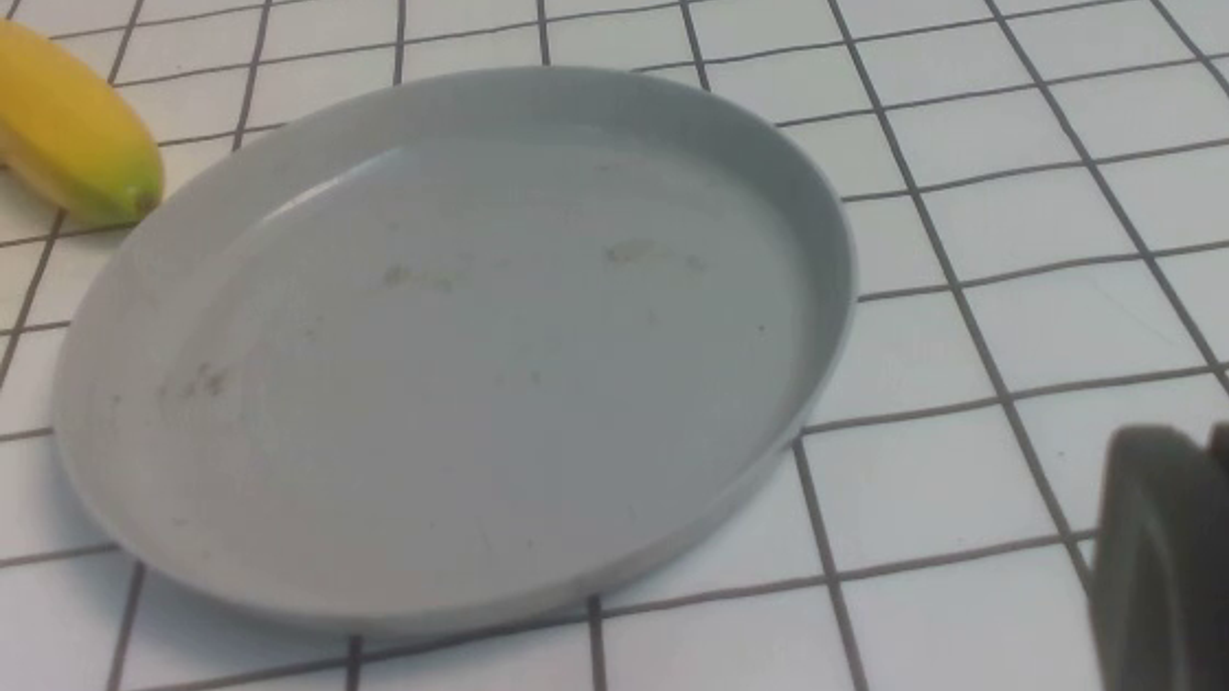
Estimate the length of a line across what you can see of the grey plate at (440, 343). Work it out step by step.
Real span ≈ 19.0 cm
Opposite edges: (59, 453), (853, 255)
Apparent span = sqrt((853 - 59)^2 + (453 - 255)^2) = 818 px
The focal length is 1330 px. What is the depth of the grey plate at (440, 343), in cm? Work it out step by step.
Distance = focal length * real span / apparent span = 1330 * 19.0 / 818 = 30.9 cm
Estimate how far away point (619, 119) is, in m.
0.393
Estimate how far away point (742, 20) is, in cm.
45.0
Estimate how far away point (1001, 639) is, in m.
0.264
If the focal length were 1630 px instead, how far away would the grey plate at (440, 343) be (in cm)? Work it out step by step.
Distance = focal length * real span / apparent span = 1630 * 19.0 / 818 = 37.9 cm
